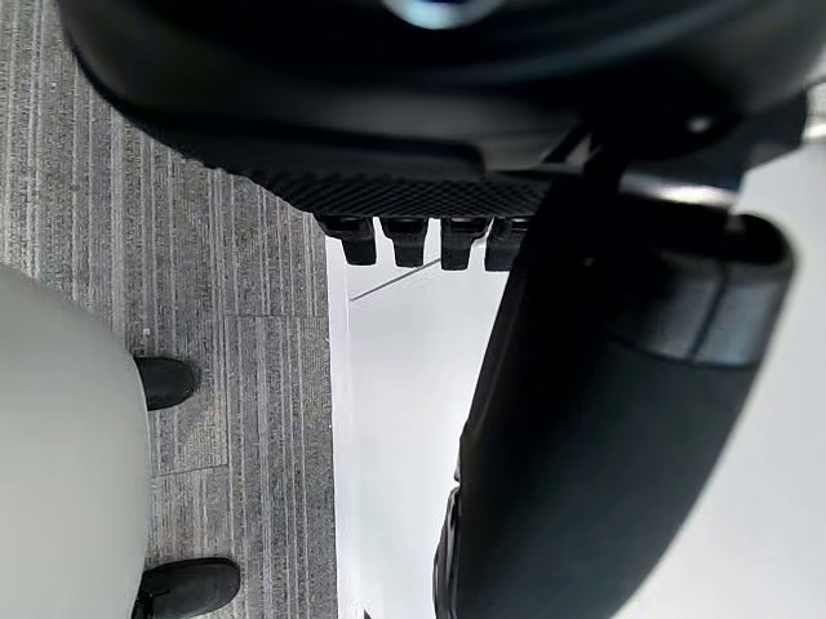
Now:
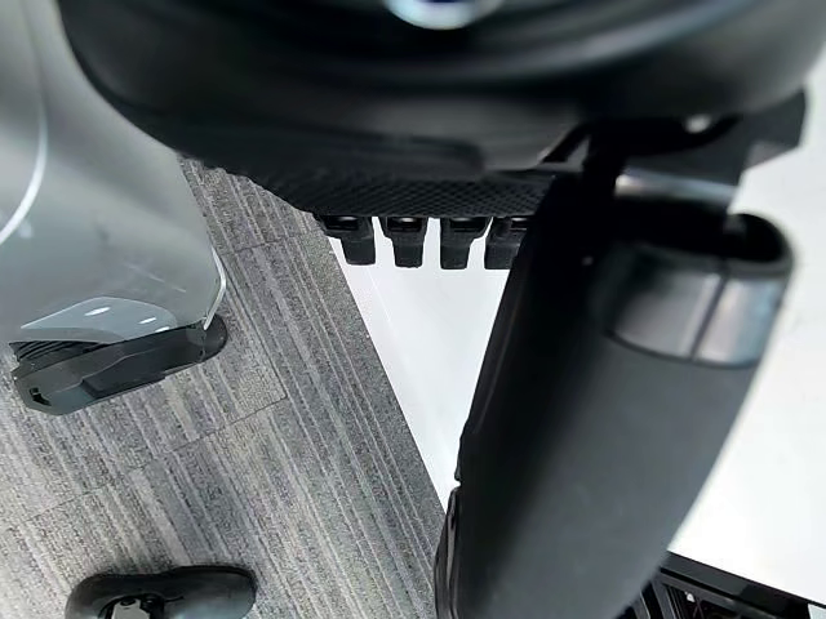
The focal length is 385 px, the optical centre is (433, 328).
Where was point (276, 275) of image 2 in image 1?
[268, 346]
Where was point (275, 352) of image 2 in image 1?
[235, 417]
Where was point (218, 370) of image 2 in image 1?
[174, 420]
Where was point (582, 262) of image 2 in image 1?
on the gripper
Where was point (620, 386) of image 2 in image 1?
on the gripper
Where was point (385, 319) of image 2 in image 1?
[348, 421]
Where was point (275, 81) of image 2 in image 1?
on the gripper
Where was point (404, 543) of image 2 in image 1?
out of view
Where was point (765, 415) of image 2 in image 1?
out of view
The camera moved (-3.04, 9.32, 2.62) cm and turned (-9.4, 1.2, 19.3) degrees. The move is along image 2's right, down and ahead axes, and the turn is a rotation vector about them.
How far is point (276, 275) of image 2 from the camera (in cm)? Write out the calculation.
In image 1: (268, 346)
Lens distortion: small
Without the rotation = (268, 346) rotated by (9.4, -1.2, -19.3) degrees = (264, 339)
Shift in y = 339 - 275 = 64 px
Pixels from centre = 339 - 328 = 11 px
Depth = (focal length * move down - pixels from centre * move ahead) / shift = (385 * 9.32 - 11 * 2.62) / 64 = (3588.2 - 28.82) / 64 = 3559.38 / 64 = 55.6 cm
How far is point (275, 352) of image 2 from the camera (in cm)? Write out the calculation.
In image 1: (235, 417)
Lens distortion: small
Without the rotation = (235, 417) rotated by (9.4, -1.2, -19.3) degrees = (262, 414)
Shift in y = 414 - 352 = 62 px
Pixels from centre = 414 - 328 = 86 px
Depth = (focal length * move down - pixels from centre * move ahead) / shift = (385 * 9.32 - 86 * 2.62) / 62 = (3588.2 - 225.32) / 62 = 3362.88 / 62 = 54.2 cm
